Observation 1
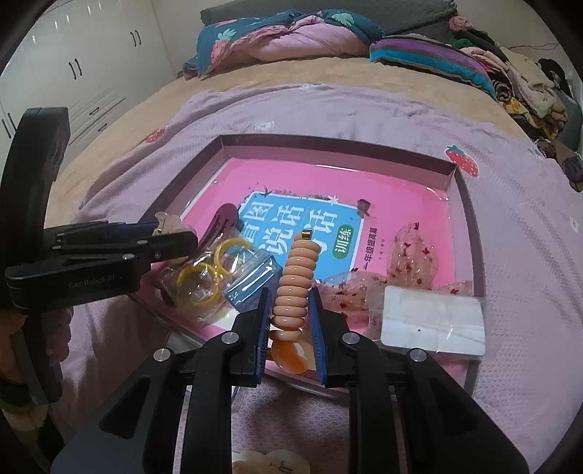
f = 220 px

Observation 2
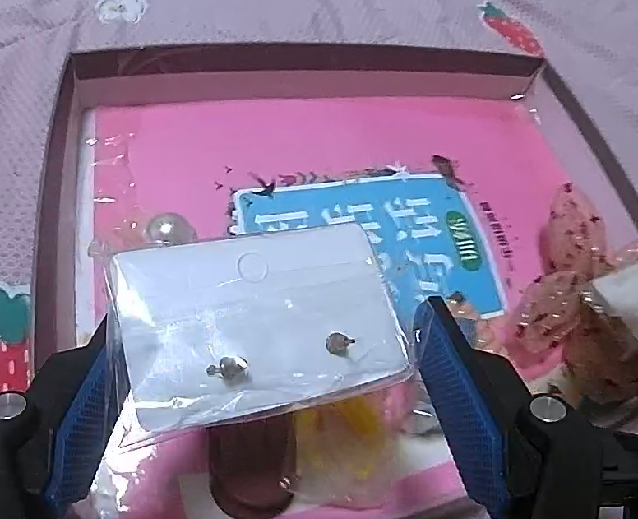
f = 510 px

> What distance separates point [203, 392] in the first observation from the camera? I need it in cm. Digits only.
4.7
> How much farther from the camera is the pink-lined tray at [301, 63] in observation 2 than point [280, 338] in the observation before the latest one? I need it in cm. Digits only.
15.9
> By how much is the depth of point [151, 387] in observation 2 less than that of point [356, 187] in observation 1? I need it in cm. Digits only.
13.0
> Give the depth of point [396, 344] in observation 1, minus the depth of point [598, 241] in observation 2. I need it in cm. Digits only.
-14.0
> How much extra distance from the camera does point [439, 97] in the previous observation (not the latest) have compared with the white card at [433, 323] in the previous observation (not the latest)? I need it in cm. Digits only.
31.8
